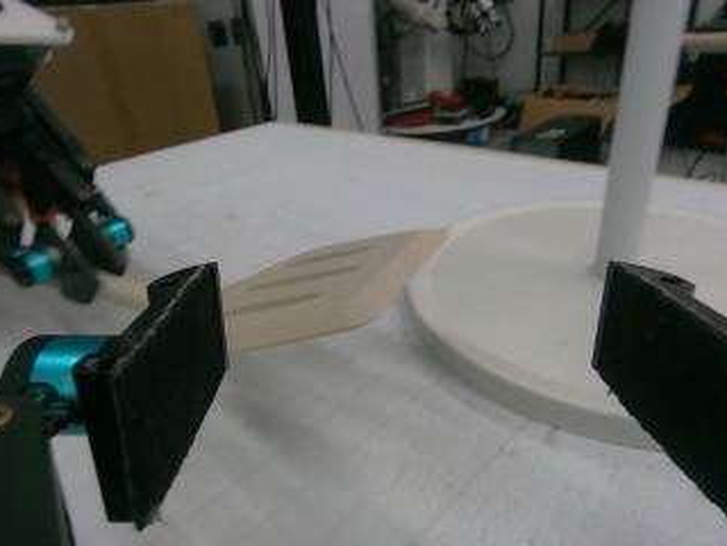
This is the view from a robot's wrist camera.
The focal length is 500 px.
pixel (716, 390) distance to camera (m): 0.07
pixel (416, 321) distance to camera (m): 0.23
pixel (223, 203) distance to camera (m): 0.43
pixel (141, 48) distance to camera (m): 1.76
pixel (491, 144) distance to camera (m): 2.93
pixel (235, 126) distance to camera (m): 2.39
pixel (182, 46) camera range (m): 1.86
